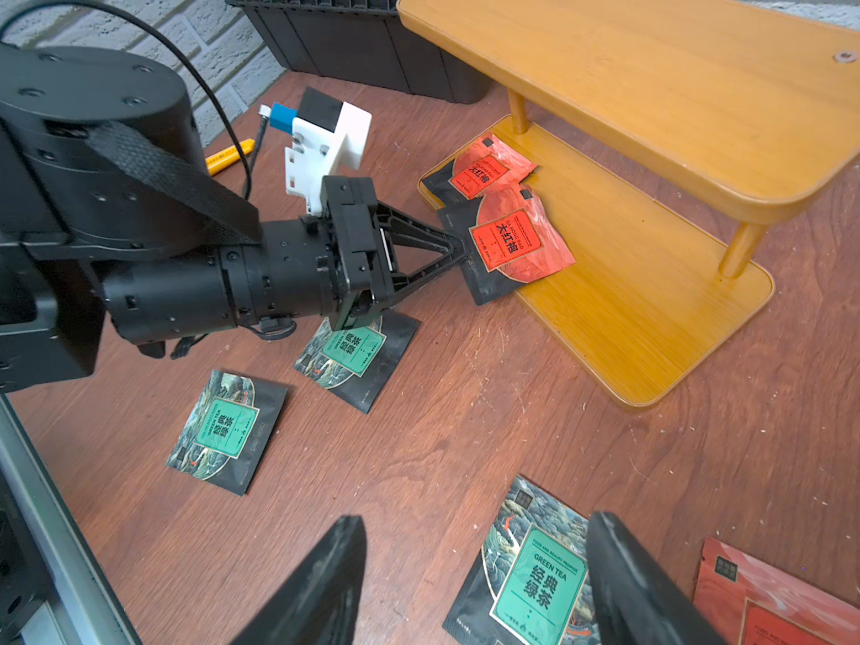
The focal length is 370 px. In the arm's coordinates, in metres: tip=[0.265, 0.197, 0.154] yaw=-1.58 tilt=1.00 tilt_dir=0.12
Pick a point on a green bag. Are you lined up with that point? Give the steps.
Green bag: pixel (531, 579)
Going straight down, the gripper lands at: (530, 548)
Offset right in the picture ≈ -0.001 m
Offset up in the picture ≈ -0.014 m
Picture right, in the arm's axes = (cos(yaw), sin(yaw)) = (cos(-1.58), sin(-1.58)) = (-0.009, -1.000)
Picture up, in the arm's axes = (-sin(yaw), cos(yaw)) = (1.000, -0.009)
Move = offset right × picture right + offset up × picture up = -0.001 × (-0.009, -1.000) + (-0.014) × (1.000, -0.009) = (-0.014, 0.001) m
Goal = tip + move = (0.265, 0.197) + (-0.014, 0.001) = (0.251, 0.198) m
Distance to move = √((-0.014)² + 0.001²) = 0.014 m
Lined up (within 0.02 m)? 0.014 < 0.02, so yes
